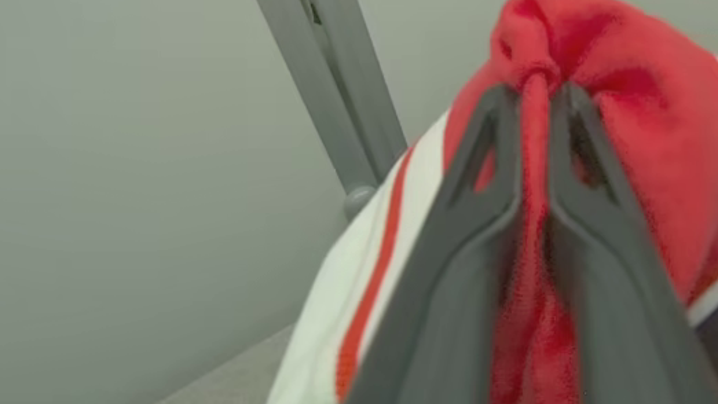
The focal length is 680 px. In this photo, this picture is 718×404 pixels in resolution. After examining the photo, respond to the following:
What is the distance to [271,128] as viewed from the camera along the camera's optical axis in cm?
64.8

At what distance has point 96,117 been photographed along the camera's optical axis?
0.59 metres

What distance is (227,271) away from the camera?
71.3 cm

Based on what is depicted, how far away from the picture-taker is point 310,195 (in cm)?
70.3

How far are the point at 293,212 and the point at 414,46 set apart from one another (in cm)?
20.3

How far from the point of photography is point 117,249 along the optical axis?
2.153ft

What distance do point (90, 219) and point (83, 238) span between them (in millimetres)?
18

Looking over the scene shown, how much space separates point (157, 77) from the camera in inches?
23.05

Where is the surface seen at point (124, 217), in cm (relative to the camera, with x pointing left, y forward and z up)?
(19.6, 64.2, -0.9)

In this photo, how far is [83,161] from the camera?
0.60m

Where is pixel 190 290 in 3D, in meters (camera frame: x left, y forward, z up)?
(0.154, 0.708, -0.079)

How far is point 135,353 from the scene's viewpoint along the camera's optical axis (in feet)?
2.37

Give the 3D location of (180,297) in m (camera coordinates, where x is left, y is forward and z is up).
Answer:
(0.162, 0.708, -0.085)

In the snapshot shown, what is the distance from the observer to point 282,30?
602 millimetres

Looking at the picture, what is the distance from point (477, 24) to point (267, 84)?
21.9 cm

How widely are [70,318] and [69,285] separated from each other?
35 mm
